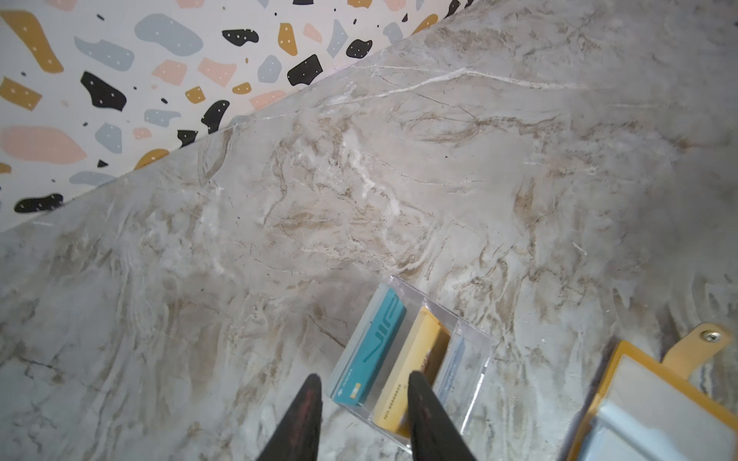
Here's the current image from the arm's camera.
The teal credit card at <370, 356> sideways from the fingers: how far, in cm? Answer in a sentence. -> The lateral shift required before the jaws line up with the teal credit card at <370, 356> is 0.7 cm to the right.
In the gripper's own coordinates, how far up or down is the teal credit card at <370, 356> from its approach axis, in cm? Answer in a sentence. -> For the arm to point straight at the teal credit card at <370, 356>, its up/down shift in the gripper frame is 7.6 cm down.
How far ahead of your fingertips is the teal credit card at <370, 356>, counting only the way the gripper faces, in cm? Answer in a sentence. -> The approach depth from the fingertips to the teal credit card at <370, 356> is about 8.2 cm.
